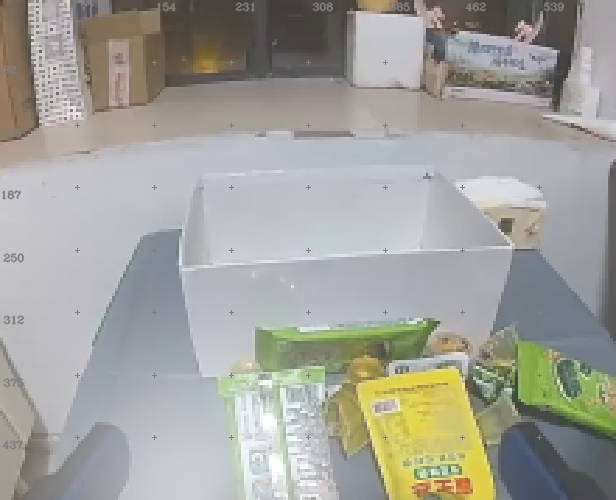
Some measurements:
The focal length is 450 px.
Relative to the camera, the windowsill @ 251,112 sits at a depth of 76.1cm.
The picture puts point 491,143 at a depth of 67.2cm.
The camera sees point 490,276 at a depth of 37.8cm.
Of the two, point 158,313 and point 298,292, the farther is point 158,313.
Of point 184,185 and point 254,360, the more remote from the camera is point 184,185.
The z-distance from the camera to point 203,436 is 33.6cm.
